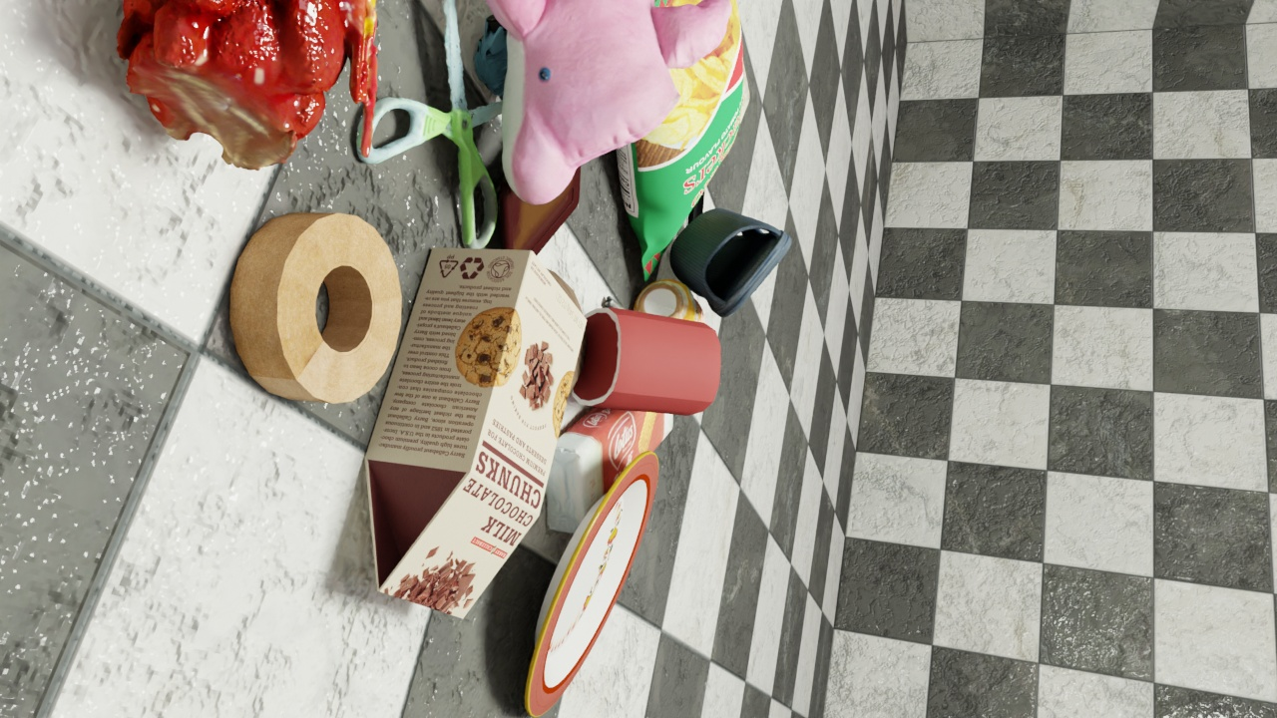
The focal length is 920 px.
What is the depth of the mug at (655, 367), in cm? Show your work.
Edges: (580, 362), (721, 361)
Actual span ~ 11.8 cm
Span in pixels = sqrt((721 - 580)**2 + (362 - 361)**2) = 141 px
Depth = focal length * actual span / span in pixels = 920 * 11.8 / 141 = 77.0 cm
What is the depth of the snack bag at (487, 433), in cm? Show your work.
Edges: (527, 251), (415, 603)
Actual span ~ 22.5 cm
Span in pixels = sqrt((527 - 415)**2 + (603 - 251)**2) = 369 px
Depth = focal length * actual span / span in pixels = 920 * 22.5 / 369 = 56.1 cm
